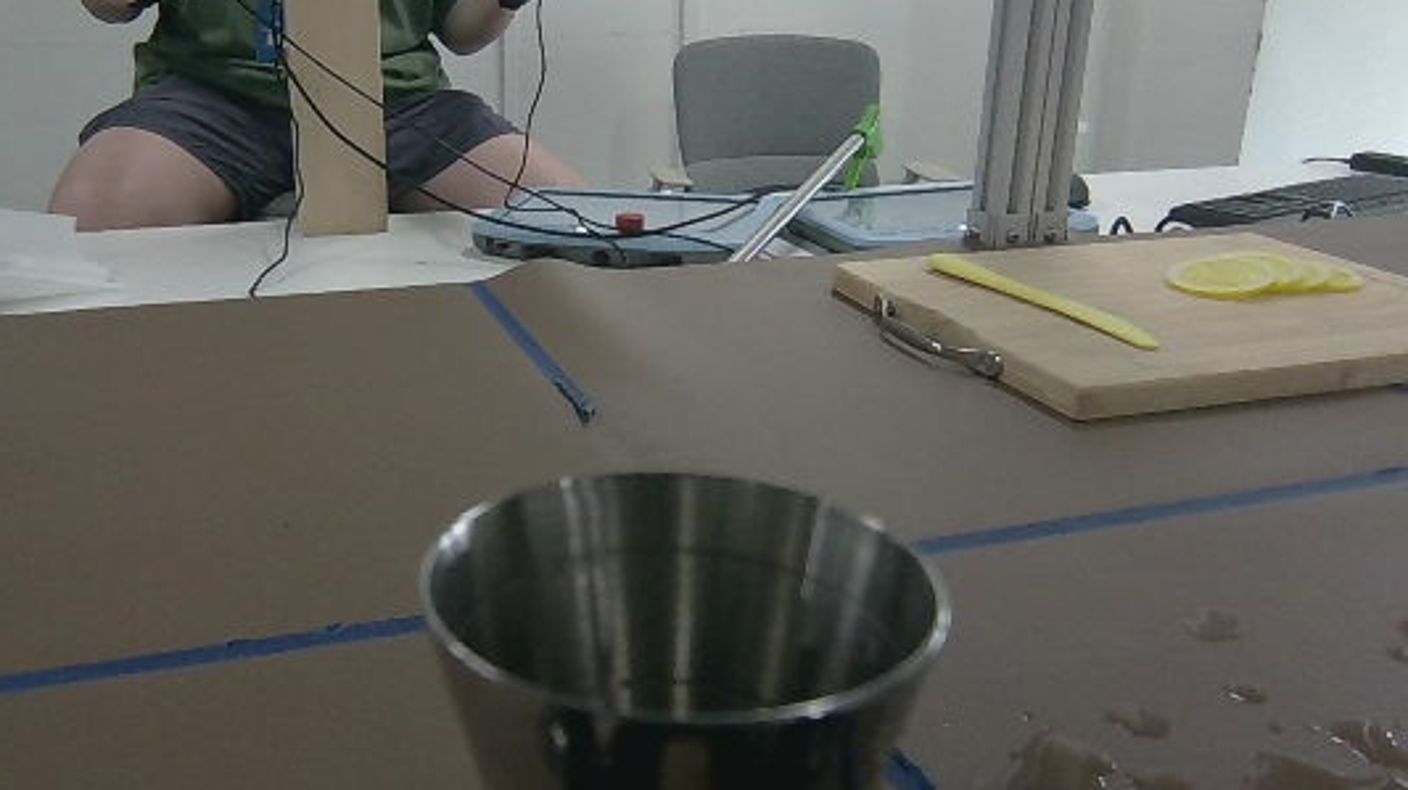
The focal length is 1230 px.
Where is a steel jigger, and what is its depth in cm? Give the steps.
Position in the image: (653, 788)
Endpoints: (460, 716), (904, 716)
Size in the image = 904 - 460 = 444 px
Physical size ≈ 6.3 cm
Distance = focal length · physical size / size in the image = 1230 · 6.3 / 444 = 17.5 cm
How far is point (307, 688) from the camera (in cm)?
36.5
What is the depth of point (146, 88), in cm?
161.9
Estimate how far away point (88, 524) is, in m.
0.465
